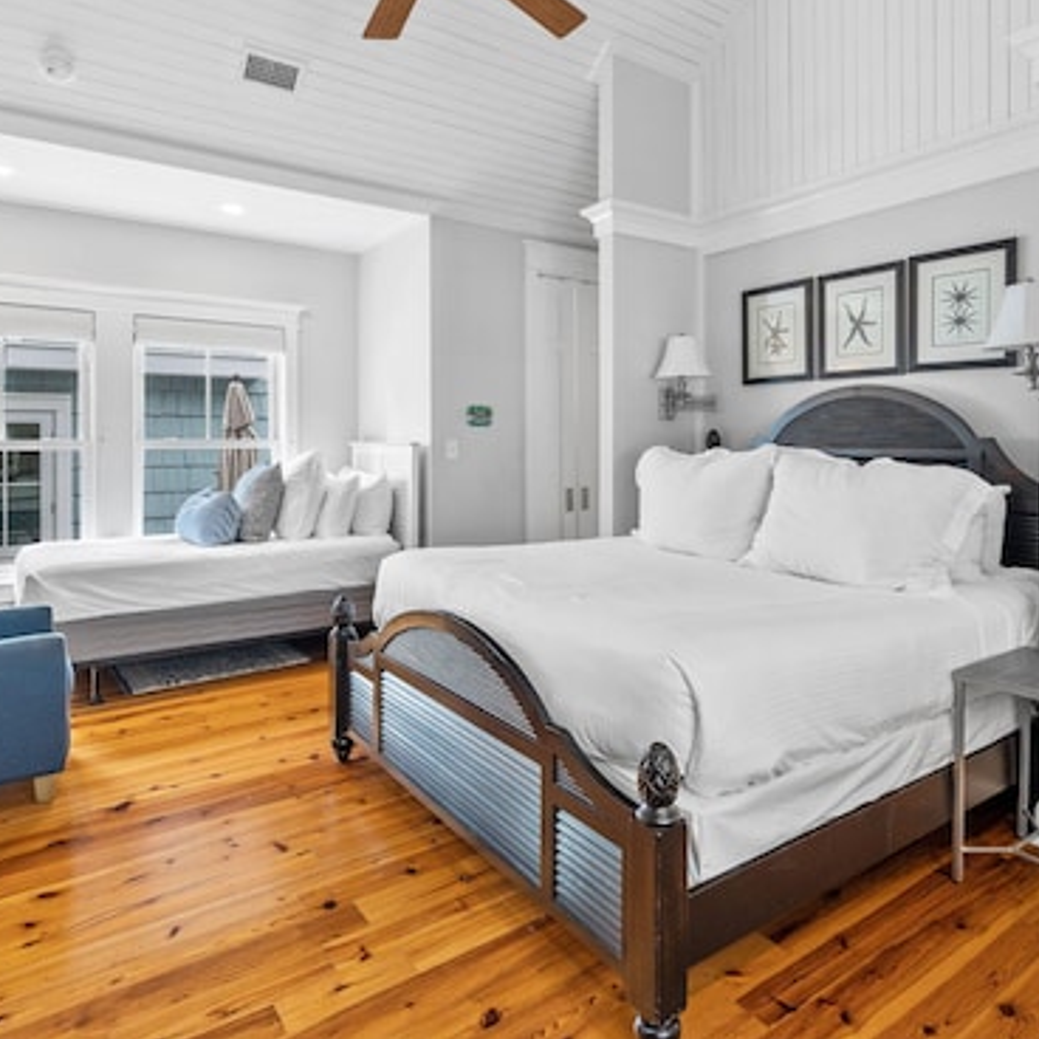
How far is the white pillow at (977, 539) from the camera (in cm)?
290.6
